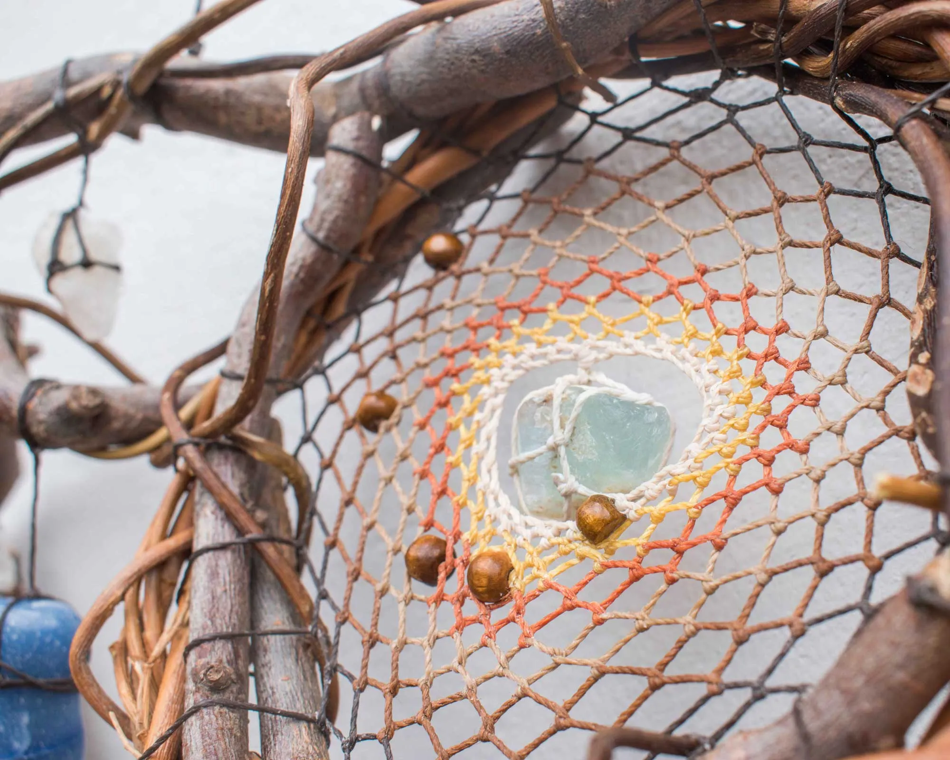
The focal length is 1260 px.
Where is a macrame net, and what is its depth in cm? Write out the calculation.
Location: (682, 318)
Edge pixels: (387, 755), (862, 118)
Apparent size = sqrt((862 - 387)^2 + (755 - 118)^2) = 795 px
Real size: about 14.0 cm
Distance = focal length * real size / apparent size = 1260 * 14.0 / 795 = 22.2 cm
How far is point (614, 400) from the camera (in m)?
0.200
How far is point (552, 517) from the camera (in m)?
0.203
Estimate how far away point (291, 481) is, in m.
0.230
